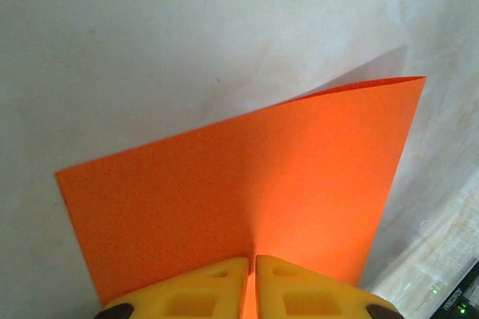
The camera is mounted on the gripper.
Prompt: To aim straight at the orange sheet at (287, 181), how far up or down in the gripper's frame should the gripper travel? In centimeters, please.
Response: 2.6 up

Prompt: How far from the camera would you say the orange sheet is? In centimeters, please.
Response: 8.8

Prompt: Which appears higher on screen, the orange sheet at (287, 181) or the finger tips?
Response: the orange sheet at (287, 181)

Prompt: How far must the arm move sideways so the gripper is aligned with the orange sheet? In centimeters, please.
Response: 1.0 to the right

